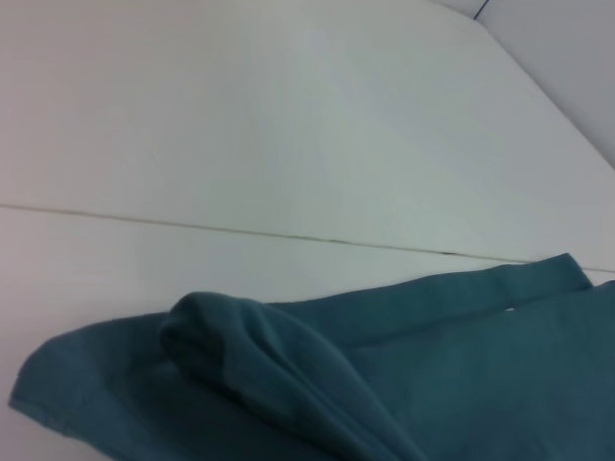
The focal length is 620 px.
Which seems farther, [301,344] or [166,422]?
[301,344]

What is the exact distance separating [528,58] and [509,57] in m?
0.028

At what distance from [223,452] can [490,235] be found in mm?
350

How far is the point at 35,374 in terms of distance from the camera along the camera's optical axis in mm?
250

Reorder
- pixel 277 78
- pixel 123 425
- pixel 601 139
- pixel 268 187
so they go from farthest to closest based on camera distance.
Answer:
pixel 601 139
pixel 277 78
pixel 268 187
pixel 123 425

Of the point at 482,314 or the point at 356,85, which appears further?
the point at 356,85

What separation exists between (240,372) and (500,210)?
0.383m

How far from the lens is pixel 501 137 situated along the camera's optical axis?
73.3 centimetres

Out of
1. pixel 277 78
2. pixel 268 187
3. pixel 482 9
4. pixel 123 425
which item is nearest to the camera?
pixel 123 425

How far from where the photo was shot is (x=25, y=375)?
249 millimetres

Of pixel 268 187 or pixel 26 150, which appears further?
pixel 268 187

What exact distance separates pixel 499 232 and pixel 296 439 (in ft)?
1.097

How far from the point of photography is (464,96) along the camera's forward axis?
0.770 m

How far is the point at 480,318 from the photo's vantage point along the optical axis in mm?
439

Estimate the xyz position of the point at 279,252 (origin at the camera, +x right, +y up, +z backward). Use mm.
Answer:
(-18, -14, -384)

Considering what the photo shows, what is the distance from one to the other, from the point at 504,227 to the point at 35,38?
0.411m

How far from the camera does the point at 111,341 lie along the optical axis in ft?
0.912

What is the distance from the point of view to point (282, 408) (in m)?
0.287

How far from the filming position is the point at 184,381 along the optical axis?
0.927 ft

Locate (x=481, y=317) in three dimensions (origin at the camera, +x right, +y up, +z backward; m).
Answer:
(0.123, -0.061, -0.441)

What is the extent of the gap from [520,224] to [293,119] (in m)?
0.243

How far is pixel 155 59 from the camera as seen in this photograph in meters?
0.472

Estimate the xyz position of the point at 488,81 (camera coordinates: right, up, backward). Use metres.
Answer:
(0.249, 0.206, -0.865)
